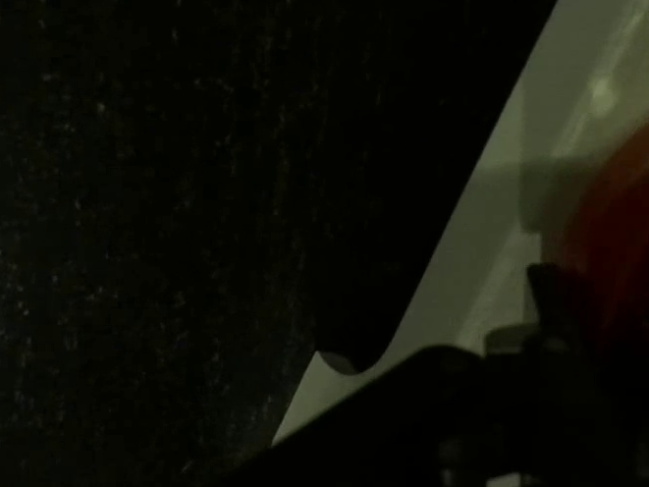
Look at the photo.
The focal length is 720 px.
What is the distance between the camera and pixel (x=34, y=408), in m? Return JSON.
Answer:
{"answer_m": 0.269}
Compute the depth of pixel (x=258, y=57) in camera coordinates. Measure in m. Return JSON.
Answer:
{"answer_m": 0.232}
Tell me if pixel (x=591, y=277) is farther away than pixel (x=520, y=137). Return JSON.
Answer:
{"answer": false}
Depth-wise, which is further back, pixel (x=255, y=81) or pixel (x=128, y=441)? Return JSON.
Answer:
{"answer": "pixel (x=128, y=441)"}
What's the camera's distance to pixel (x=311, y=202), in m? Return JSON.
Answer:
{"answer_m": 0.256}
